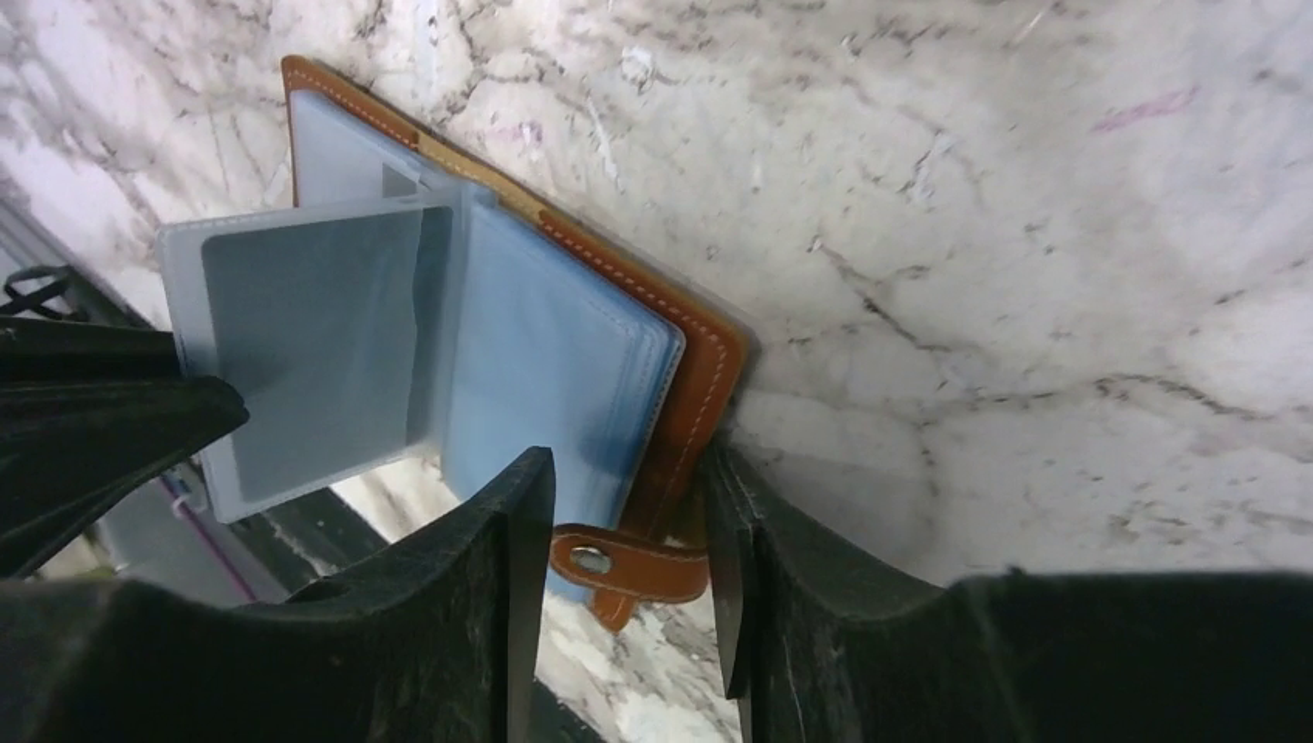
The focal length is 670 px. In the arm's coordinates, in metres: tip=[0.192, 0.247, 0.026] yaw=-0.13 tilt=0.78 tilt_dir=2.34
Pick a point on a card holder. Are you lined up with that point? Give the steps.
Card holder: pixel (565, 332)
Spot straight below the gripper: (631, 458)
Offset right in the picture ≈ -0.019 m
Offset up in the picture ≈ 0.025 m
Picture right, in the arm's axes = (cos(yaw), sin(yaw)) = (cos(-0.13), sin(-0.13)) = (0.992, -0.130)
Picture up, in the arm's axes = (-sin(yaw), cos(yaw)) = (0.130, 0.992)
Move = offset right * picture right + offset up * picture up = -0.019 * (0.992, -0.130) + 0.025 * (0.130, 0.992) = (-0.016, 0.027) m
New position = tip + move = (0.192, 0.247) + (-0.016, 0.027) = (0.176, 0.274) m
Length of the move = sqrt((-0.016)^2 + 0.027^2) = 0.031 m
Lined up (within 0.02 m)? 0.031 >= 0.02, so no
